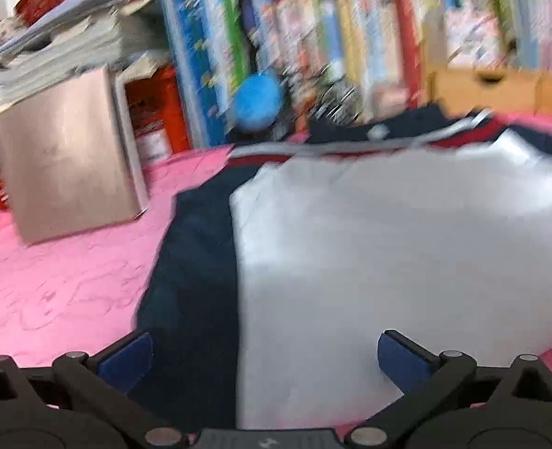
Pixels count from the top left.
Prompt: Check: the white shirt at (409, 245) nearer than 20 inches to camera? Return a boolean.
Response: true

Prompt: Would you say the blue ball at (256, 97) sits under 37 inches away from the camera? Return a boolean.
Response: true

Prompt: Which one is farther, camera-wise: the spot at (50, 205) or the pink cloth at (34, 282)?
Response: spot at (50, 205)

